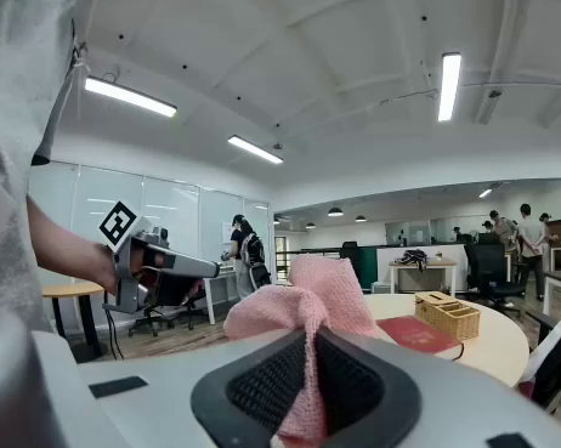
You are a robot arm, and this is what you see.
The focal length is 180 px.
The camera is separated from pixel (209, 335) by 2.16 meters.
Measured in 3D, the distance from pixel (151, 245) to pixel (396, 220) is 7.47 meters.
Between pixel (481, 228) and pixel (232, 80), the one more in the foreground is pixel (232, 80).
The front-to-back separation from pixel (151, 245) back to pixel (299, 234) is 6.65 meters.
The z-distance from the camera to pixel (396, 220) is 6.13 meters.
From the viewpoint of this photo, pixel (316, 154) is 4.53 meters away.
The segment joining pixel (232, 80) and pixel (481, 228) has a length of 8.41 meters.
